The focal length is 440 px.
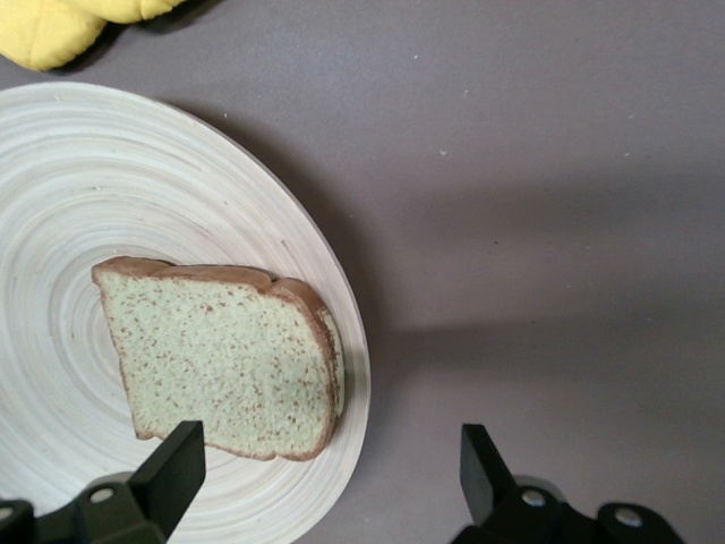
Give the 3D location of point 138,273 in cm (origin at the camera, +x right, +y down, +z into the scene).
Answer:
(-12.2, 0.0, 23.4)

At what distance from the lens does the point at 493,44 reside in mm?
203

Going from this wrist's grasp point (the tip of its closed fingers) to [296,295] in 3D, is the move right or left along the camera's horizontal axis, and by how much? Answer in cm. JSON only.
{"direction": "left", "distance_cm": 2.2}

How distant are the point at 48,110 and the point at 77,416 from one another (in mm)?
201

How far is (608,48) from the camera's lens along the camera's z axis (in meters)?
0.195

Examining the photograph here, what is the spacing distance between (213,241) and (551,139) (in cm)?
17.9

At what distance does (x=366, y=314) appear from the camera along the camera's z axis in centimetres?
25.4

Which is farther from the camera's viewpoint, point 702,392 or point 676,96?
point 702,392

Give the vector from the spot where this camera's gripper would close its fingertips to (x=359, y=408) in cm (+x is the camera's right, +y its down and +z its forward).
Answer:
(0.8, 1.0, 6.4)

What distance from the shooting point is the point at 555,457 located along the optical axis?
258 millimetres

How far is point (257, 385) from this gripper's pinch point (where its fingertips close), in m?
0.079

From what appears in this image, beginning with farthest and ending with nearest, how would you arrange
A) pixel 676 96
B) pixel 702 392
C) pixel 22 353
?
pixel 22 353
pixel 702 392
pixel 676 96

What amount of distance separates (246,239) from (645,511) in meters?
0.193

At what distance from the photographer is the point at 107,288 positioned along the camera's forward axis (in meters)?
0.242

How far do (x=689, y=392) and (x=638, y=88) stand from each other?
0.526 feet

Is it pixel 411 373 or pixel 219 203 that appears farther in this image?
pixel 411 373

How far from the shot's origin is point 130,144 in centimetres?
21.4

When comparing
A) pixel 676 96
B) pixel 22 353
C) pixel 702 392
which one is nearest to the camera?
pixel 676 96

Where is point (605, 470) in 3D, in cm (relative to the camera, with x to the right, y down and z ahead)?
(14.1, 11.6, 25.5)

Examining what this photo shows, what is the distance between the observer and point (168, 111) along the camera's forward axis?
19.6cm

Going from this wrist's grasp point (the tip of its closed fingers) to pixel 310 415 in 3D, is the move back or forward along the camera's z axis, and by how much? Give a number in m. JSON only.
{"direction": "forward", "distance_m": 0.058}

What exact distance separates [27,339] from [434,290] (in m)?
0.262

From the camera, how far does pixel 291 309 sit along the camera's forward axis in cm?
20.7

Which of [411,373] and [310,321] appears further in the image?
[411,373]

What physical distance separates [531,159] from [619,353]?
4.52 inches

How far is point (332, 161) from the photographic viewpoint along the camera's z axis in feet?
0.761

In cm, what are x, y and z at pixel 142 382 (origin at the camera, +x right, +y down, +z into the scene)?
(-13.1, 6.4, 25.6)
